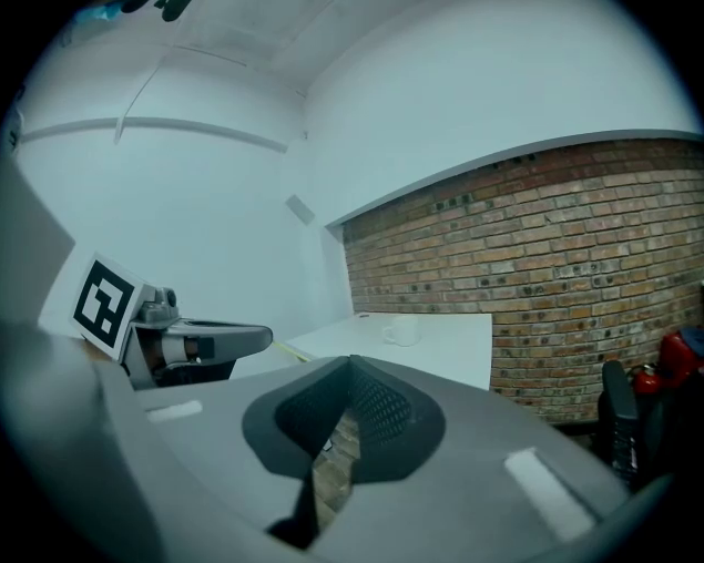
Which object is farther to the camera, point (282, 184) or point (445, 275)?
point (282, 184)

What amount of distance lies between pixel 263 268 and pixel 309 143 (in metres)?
1.182

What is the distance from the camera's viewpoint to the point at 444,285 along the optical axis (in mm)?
811

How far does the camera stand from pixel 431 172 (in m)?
0.642

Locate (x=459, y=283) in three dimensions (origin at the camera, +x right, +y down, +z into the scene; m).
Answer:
(0.538, 0.010, 0.756)

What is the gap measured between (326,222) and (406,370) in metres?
1.180

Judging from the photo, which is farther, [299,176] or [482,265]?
[299,176]

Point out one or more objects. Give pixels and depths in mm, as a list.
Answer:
- cup (402,330): 556 mm

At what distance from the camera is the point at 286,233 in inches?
44.28

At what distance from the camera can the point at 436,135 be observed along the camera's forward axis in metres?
0.583

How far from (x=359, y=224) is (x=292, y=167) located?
0.753 m

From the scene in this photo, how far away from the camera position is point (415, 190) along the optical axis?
2.601 feet

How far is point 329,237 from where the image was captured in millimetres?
1211

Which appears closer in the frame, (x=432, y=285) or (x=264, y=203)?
(x=432, y=285)

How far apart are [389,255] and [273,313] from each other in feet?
2.702

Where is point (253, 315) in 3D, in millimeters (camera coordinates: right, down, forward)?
(-600, 207, 926)

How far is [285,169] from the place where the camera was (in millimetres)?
1135

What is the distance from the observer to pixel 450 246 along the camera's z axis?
768 millimetres
